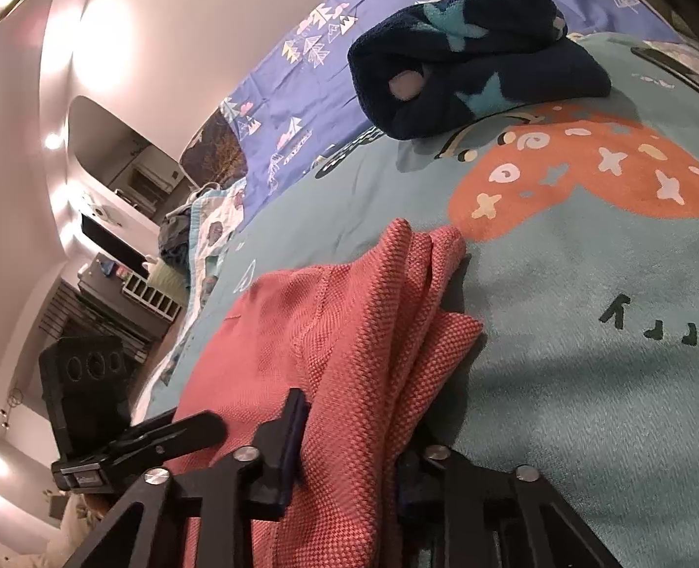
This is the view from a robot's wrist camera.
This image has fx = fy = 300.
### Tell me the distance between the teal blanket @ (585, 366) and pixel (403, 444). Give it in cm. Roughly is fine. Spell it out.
six centimetres

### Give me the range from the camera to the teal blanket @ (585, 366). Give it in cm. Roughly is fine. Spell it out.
six centimetres

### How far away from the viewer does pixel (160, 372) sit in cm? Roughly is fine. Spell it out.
eighty-four centimetres

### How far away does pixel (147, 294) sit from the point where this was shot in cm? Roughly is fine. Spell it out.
three hundred forty-nine centimetres

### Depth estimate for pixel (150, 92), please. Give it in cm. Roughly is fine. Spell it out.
one hundred twenty centimetres

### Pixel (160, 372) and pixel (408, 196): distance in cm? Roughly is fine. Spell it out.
ninety-nine centimetres

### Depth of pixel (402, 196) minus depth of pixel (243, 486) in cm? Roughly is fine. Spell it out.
thirteen centimetres

